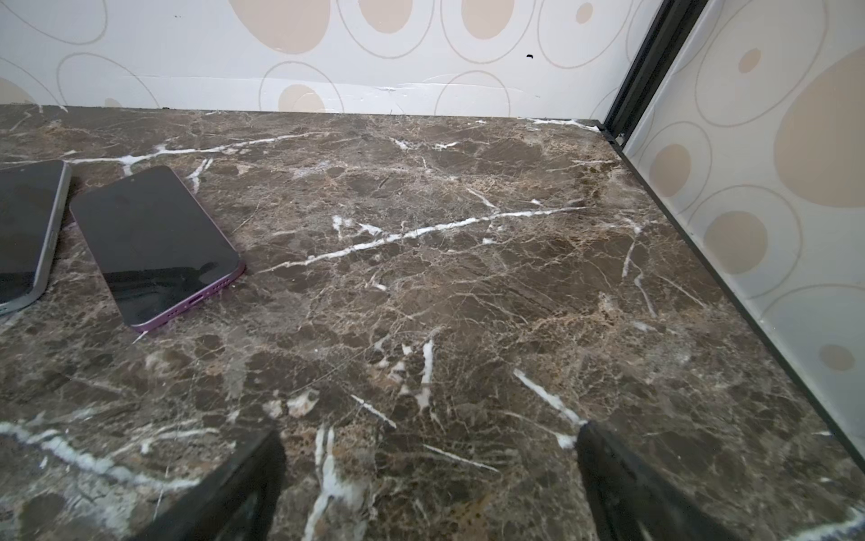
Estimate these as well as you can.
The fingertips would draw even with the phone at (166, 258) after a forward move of 12.9 cm.
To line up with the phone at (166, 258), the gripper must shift left.
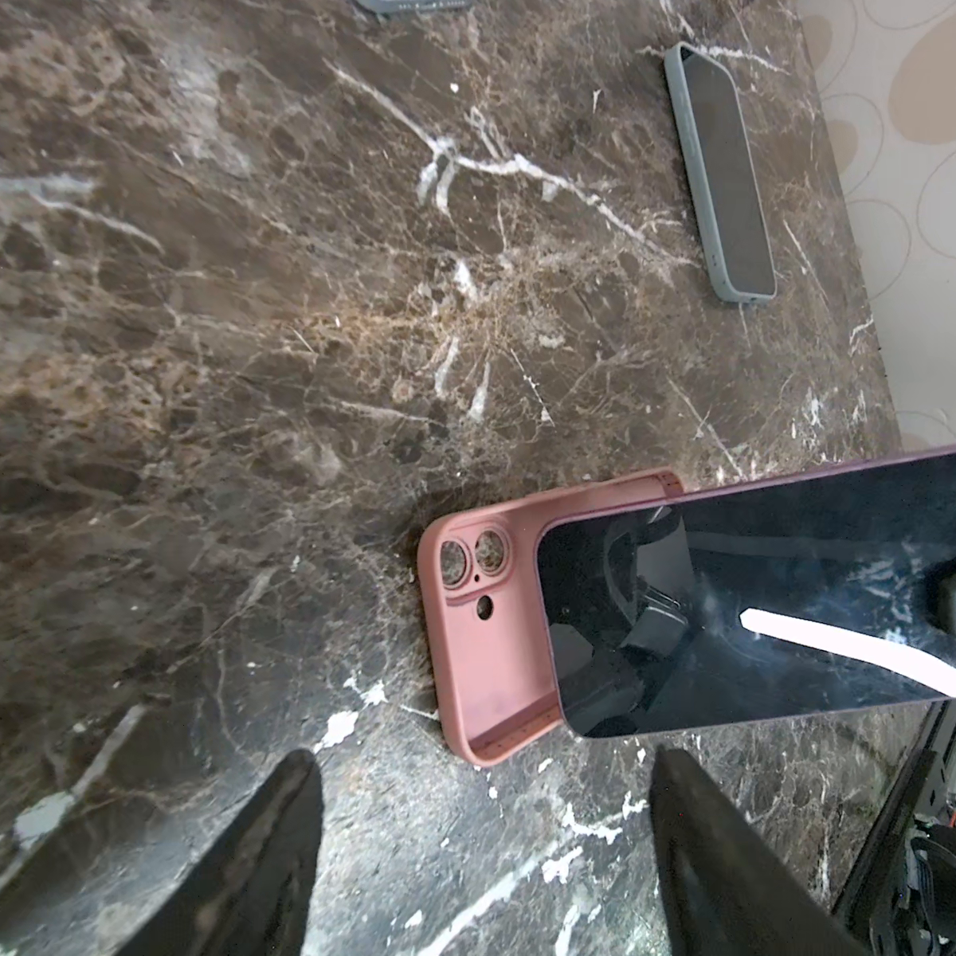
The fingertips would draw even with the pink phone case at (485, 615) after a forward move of 8.4 cm.
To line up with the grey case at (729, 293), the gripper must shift right.
